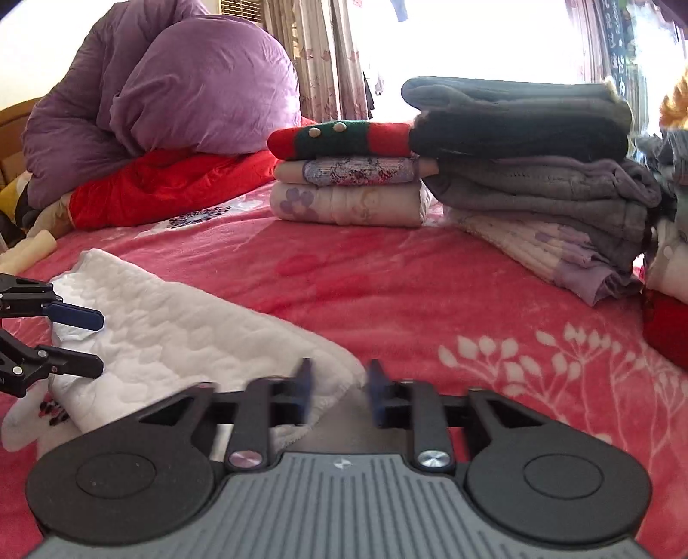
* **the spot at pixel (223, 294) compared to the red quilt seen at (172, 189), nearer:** spot at pixel (223, 294)
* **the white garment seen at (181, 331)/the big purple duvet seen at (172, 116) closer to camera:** white garment
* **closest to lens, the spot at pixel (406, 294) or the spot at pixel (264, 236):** spot at pixel (406, 294)
